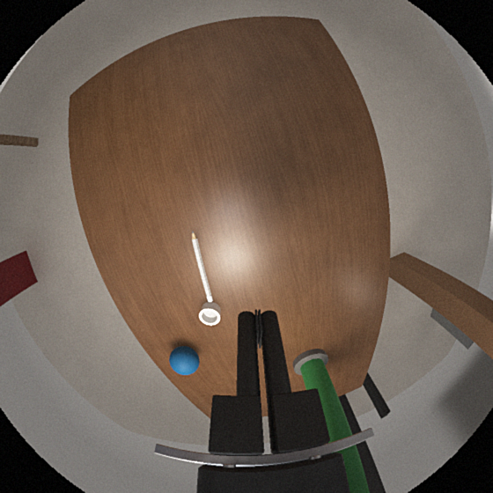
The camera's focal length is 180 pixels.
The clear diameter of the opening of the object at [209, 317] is 29 millimetres.
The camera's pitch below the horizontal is 74 degrees.
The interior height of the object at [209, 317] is 17 millimetres.
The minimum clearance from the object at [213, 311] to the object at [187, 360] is 87 millimetres.
